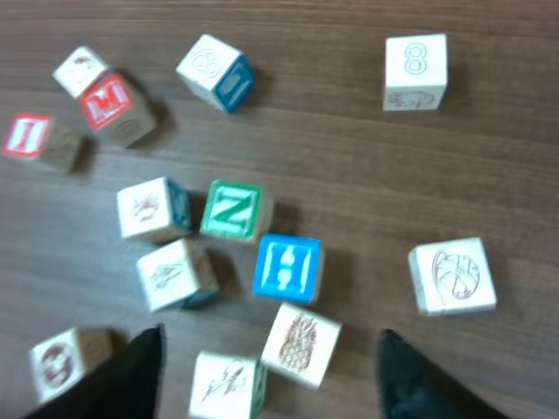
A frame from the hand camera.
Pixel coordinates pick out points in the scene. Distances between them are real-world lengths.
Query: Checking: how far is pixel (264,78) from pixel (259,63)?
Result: 0.5 in
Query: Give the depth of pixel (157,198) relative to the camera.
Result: 8.3 in
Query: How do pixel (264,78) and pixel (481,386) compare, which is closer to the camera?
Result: pixel (481,386)
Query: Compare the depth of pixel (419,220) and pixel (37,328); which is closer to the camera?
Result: pixel (419,220)
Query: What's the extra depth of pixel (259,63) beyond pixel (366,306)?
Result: 1.9 in
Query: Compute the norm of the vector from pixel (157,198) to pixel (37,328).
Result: 5.0 in
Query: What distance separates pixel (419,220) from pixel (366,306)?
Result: 2.2 in
